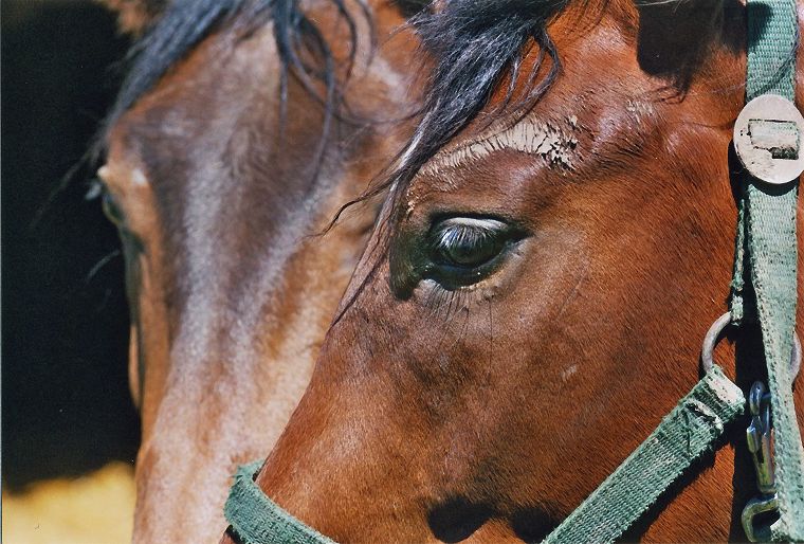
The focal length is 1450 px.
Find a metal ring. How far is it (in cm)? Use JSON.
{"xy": [716, 334], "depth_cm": 78.8}
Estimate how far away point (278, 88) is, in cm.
114.2
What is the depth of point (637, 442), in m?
0.807
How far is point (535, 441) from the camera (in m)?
0.812
